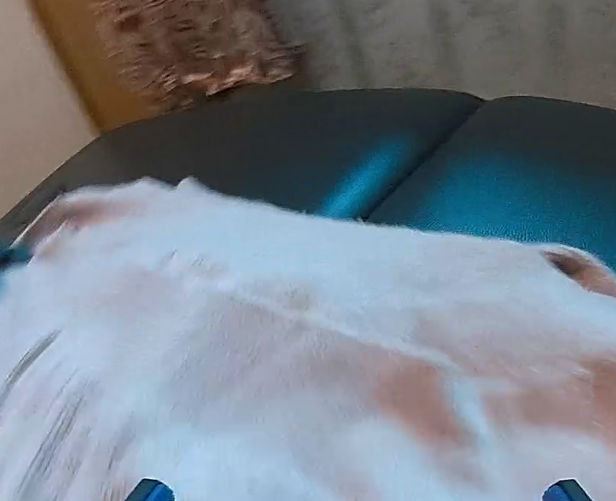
Question: Checking: how far is the spot at pixel x=600, y=226 from my camera right now in centimetres?
Answer: From the lens, the spot at pixel x=600, y=226 is about 20.9 cm away.

Question: Range to the spot at pixel x=211, y=9 in centimetres?
Answer: In camera coordinates, the spot at pixel x=211, y=9 has a depth of 71.4 cm.

Question: Give me the range from the camera to the spot at pixel x=159, y=494. [centimetres]
Answer: Seen from the camera, the spot at pixel x=159, y=494 lies at a depth of 9.8 cm.

Question: Give me the range from the camera to the spot at pixel x=4, y=153. [centimetres]
Answer: The camera sees the spot at pixel x=4, y=153 at a depth of 150.1 cm.

